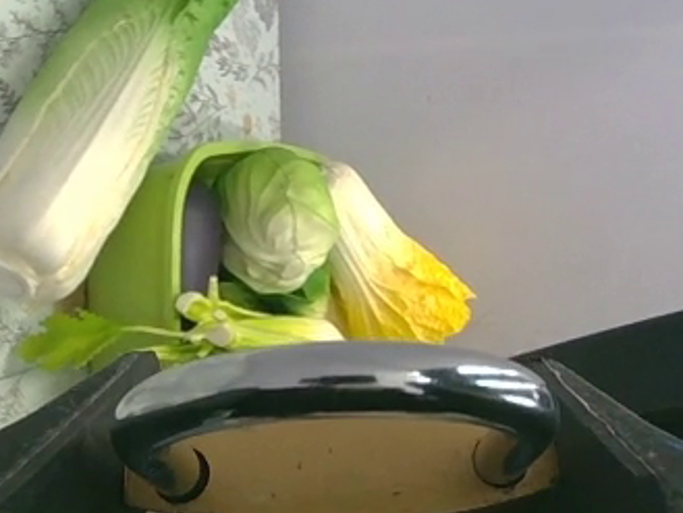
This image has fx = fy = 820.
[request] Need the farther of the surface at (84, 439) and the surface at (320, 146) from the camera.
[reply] The surface at (320, 146)
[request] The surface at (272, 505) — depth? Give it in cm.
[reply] About 12.2 centimeters
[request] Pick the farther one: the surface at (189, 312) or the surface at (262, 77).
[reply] The surface at (262, 77)
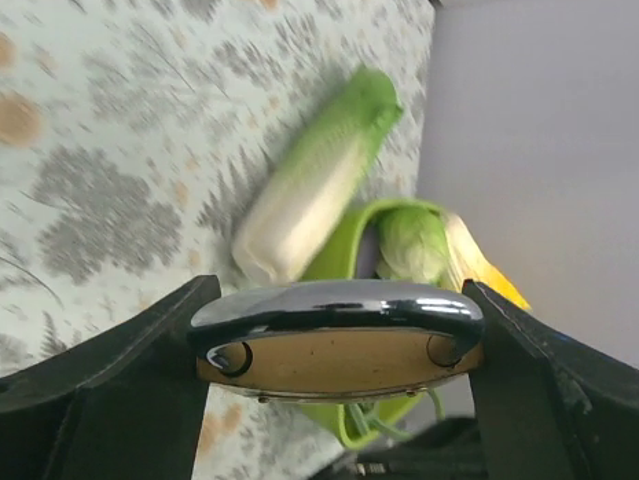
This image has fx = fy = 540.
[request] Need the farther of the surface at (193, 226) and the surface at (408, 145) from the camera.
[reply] The surface at (408, 145)
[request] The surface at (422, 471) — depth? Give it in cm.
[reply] About 23.5 centimeters
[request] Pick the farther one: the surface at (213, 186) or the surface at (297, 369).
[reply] The surface at (213, 186)
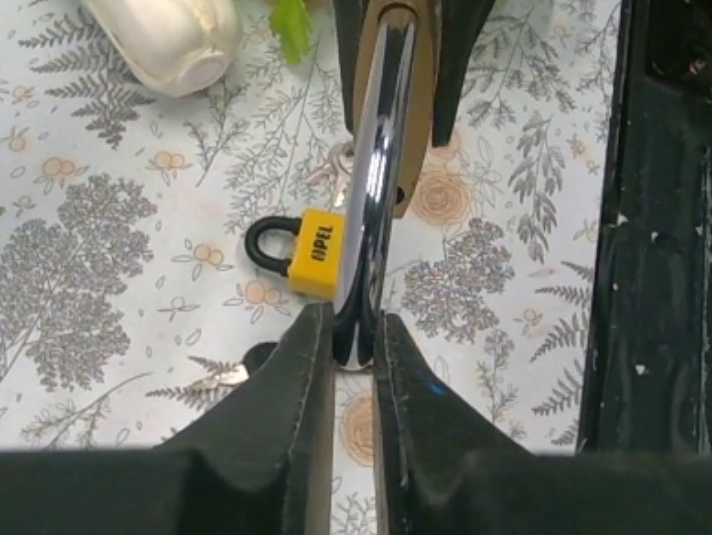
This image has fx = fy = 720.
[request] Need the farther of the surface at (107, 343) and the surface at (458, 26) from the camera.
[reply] The surface at (107, 343)
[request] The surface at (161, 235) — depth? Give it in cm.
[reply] About 39.5 centimeters
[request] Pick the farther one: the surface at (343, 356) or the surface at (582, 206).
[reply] The surface at (582, 206)
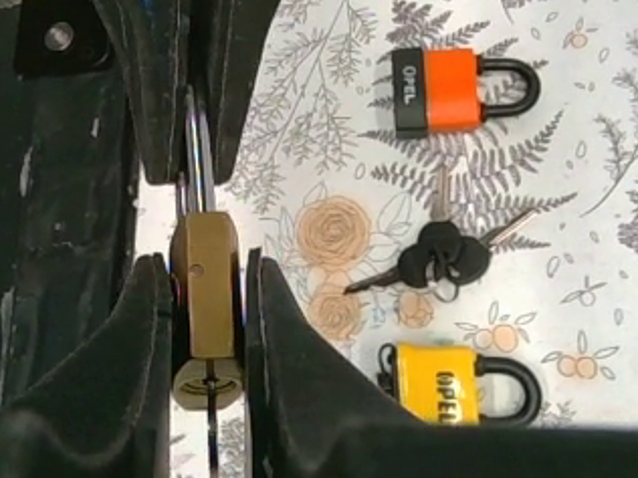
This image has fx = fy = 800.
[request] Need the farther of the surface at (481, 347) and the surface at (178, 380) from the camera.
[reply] The surface at (481, 347)
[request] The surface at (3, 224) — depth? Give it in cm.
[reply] About 46.5 centimeters
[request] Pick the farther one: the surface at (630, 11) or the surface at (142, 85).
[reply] The surface at (630, 11)
